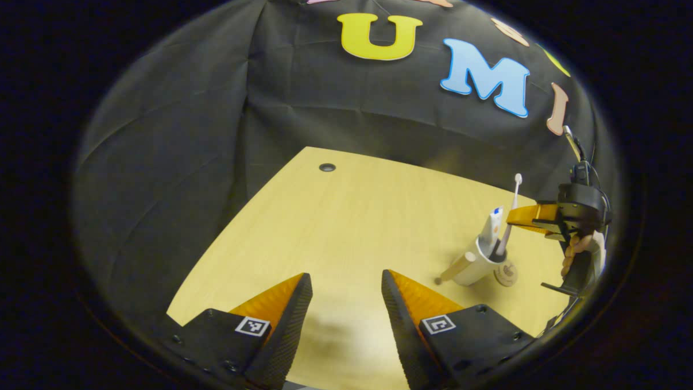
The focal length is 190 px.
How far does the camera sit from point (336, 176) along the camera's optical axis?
1.858 feet

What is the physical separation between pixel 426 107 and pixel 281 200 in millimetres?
640

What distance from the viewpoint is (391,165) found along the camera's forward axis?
0.656 meters

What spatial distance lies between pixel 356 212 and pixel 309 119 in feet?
1.848

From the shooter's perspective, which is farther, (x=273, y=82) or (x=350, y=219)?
(x=273, y=82)

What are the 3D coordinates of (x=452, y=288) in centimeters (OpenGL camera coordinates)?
(20.8, -20.8, -26.8)

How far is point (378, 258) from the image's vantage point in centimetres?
32.4

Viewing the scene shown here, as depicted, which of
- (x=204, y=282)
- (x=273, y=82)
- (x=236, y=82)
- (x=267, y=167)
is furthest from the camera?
(x=267, y=167)

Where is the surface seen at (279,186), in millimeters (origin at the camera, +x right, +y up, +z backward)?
(-191, 27, -497)

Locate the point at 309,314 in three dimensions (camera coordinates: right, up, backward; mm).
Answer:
(-59, -217, -228)

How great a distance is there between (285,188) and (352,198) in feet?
0.628

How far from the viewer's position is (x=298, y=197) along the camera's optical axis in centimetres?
46.4

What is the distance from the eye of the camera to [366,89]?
23.87 inches

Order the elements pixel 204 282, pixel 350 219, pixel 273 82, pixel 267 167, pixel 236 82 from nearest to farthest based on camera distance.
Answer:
1. pixel 204 282
2. pixel 350 219
3. pixel 236 82
4. pixel 273 82
5. pixel 267 167

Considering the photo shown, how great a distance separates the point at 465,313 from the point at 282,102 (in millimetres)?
912

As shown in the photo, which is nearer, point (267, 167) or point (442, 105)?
point (442, 105)

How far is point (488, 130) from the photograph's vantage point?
1.716 feet

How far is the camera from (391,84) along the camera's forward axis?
0.567m

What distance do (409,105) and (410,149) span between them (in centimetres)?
20.6

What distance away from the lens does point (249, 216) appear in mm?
390

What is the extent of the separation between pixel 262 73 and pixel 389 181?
801 mm

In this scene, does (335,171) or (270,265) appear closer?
(270,265)

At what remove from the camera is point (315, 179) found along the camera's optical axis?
541mm
